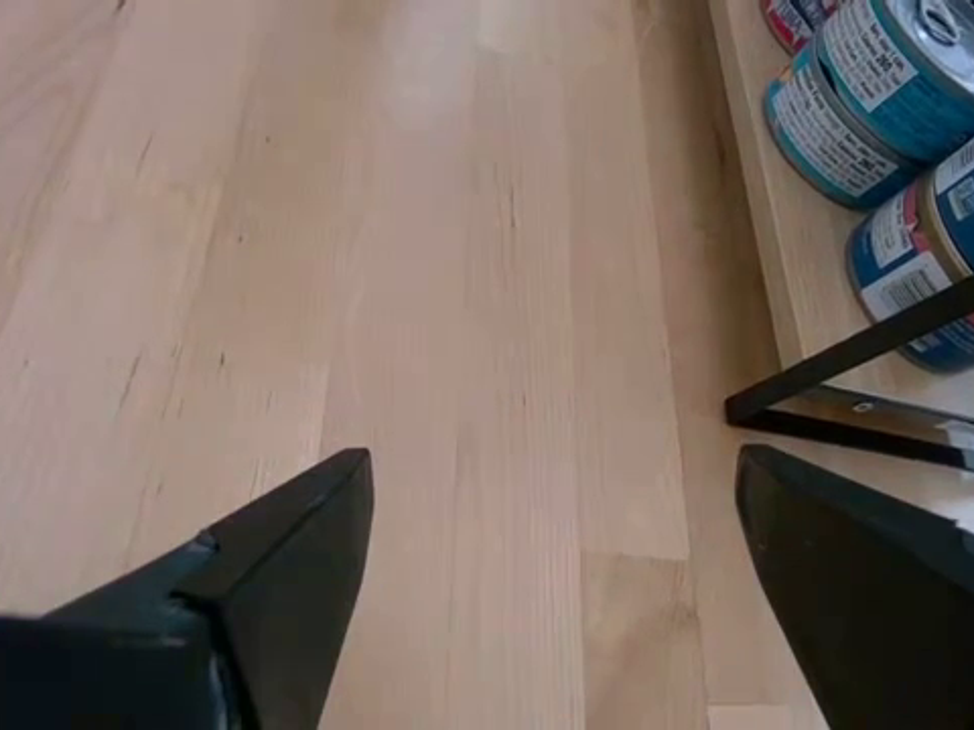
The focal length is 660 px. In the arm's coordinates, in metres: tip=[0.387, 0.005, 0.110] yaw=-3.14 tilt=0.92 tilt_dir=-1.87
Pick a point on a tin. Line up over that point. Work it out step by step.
Tin: pixel (928, 71)
Going straight down, the gripper lands at: (394, 591)
Error right in the image ≈ 0.161 m
Error up in the image ≈ 0.178 m
Image right, in the arm's axes = (cos(yaw), sin(yaw)) = (cos(-3.14), sin(-3.14)) = (-1.000, -0.002)
Image up, in the arm's axes = (-sin(yaw), cos(yaw)) = (0.002, -1.000)
Move = error right × image right + error up × image up = 0.161 × (-1.000, -0.002) + 0.178 × (0.002, -1.000) = (-0.161, -0.178) m
Goal = tip + move = (0.387, 0.005) + (-0.161, -0.178) = (0.226, -0.173) m
Distance to move = √((-0.161)² + (-0.178)²) = 0.240 m
Lined up already (within 0.02 m)? 0.240 ≥ 0.02, so no
